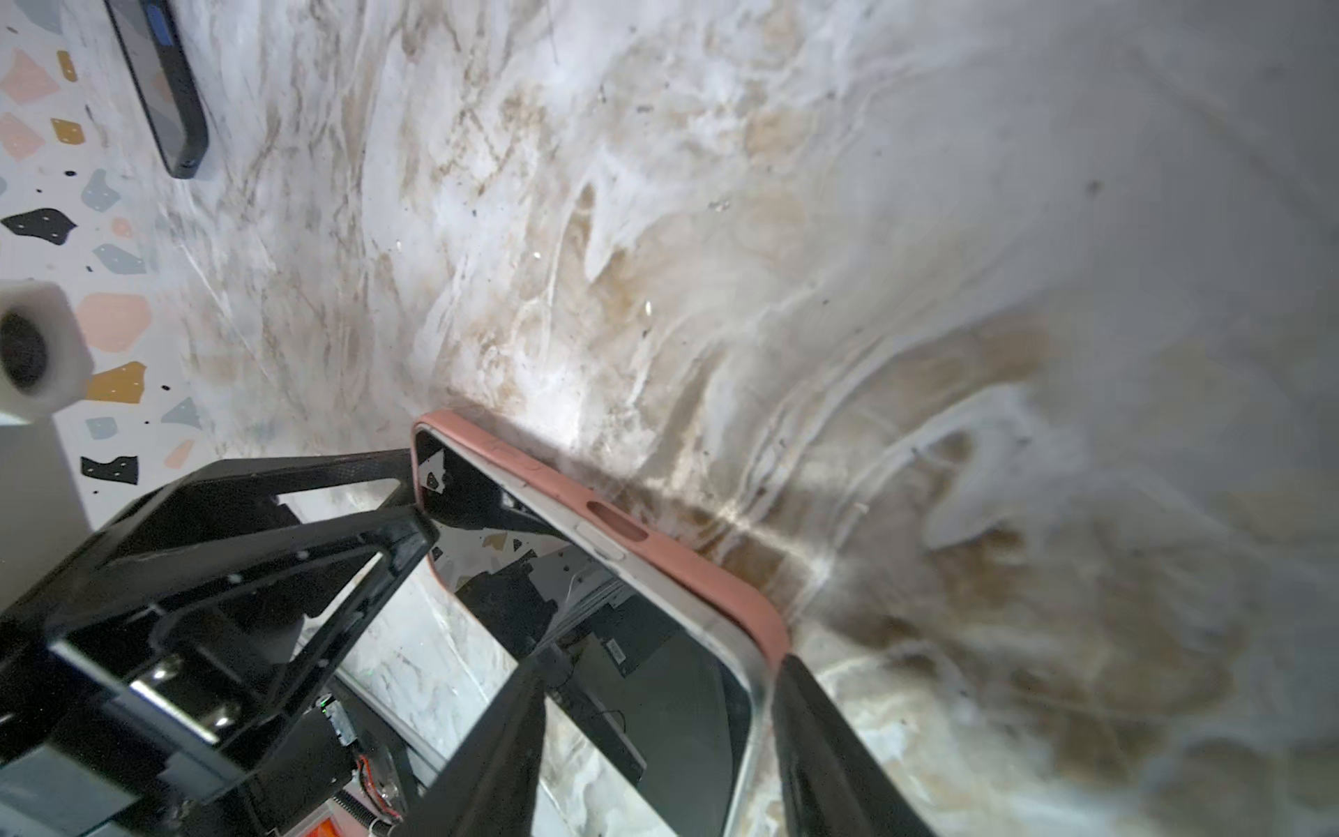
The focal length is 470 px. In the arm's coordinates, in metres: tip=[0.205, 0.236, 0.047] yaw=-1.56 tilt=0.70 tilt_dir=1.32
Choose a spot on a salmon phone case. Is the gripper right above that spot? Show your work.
Salmon phone case: pixel (694, 573)
Going straight down, the gripper lands at: (692, 644)
Gap right in the picture: about -0.007 m
Gap up in the picture: about 0.008 m
Picture right, in the arm's axes = (cos(yaw), sin(yaw)) = (cos(-1.56), sin(-1.56)) = (0.011, -1.000)
Picture up, in the arm's axes = (-sin(yaw), cos(yaw)) = (1.000, 0.011)
Move = gap right * picture right + gap up * picture up = -0.007 * (0.011, -1.000) + 0.008 * (1.000, 0.011) = (0.008, 0.007) m
Target = tip + move = (0.205, 0.236) + (0.008, 0.007) = (0.213, 0.243) m
Length of the move = sqrt(0.008^2 + 0.007^2) = 0.011 m
Lined up (within 0.02 m)? 0.011 < 0.02, so yes
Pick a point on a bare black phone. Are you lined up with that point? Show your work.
Bare black phone: pixel (164, 93)
Going straight down, the gripper lands at: (692, 644)
Gap right in the picture: about -0.352 m
Gap up in the picture: about 0.159 m
Picture right, in the arm's axes = (cos(yaw), sin(yaw)) = (cos(-1.56), sin(-1.56)) = (0.011, -1.000)
Picture up, in the arm's axes = (-sin(yaw), cos(yaw)) = (1.000, 0.011)
Move = gap right * picture right + gap up * picture up = -0.352 * (0.011, -1.000) + 0.159 * (1.000, 0.011) = (0.155, 0.354) m
Target = tip + move = (0.205, 0.236) + (0.155, 0.354) = (0.360, 0.590) m
Length of the move = sqrt(0.155^2 + 0.354^2) = 0.386 m
Lined up (within 0.02 m)? 0.386 >= 0.02, so no
